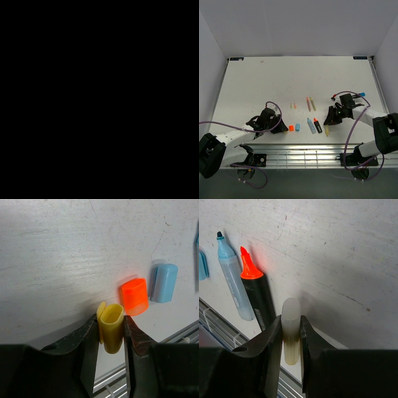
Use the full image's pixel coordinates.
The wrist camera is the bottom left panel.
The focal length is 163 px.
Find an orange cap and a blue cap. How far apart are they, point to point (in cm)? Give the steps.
Orange cap: at (135, 296), depth ≈ 15.2 cm
Blue cap: at (164, 282), depth ≈ 16.6 cm
Offset across the image ≈ 3.4 cm
Depth offset = 16.6 - 15.2 = 1.4 cm
Total distance = √(offset across the image² + depth offset²) = √(3.4² + 1.4²) = 3.7 cm
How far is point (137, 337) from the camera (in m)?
0.091
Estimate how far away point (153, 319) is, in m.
0.205
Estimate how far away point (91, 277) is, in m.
0.133
